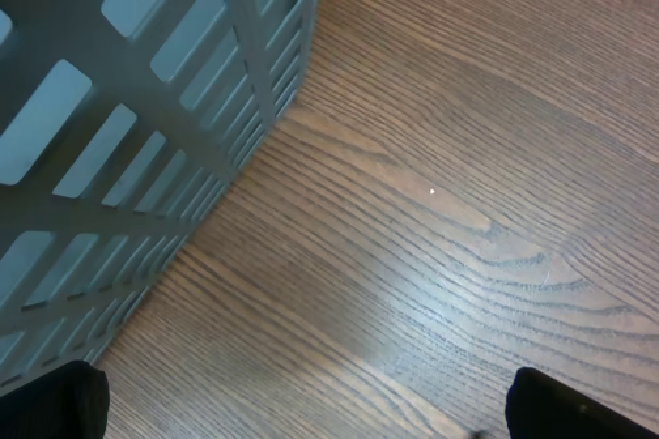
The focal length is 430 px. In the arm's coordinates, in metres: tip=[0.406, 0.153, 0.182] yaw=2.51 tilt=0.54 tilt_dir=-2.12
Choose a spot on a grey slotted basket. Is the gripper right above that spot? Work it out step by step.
Grey slotted basket: at (60, 237)
Where the gripper would land: (314, 311)
Offset right in the picture ≈ -0.073 m
Offset up in the picture ≈ 0.035 m
Picture right, in the arm's axes = (cos(yaw), sin(yaw)) = (cos(2.51), sin(2.51)) = (-0.807, 0.590)
Picture up, in the arm's axes = (-sin(yaw), cos(yaw)) = (-0.590, -0.807)
Move = offset right × picture right + offset up × picture up = -0.073 × (-0.807, 0.590) + 0.035 × (-0.590, -0.807) = (0.038, -0.071) m
New position = tip + move = (0.406, 0.153) + (0.038, -0.071) = (0.444, 0.082) m
Length of the move = √(0.038² + (-0.071)²) = 0.081 m
Lined up (within 0.02 m)? 0.081 ≥ 0.02, so no
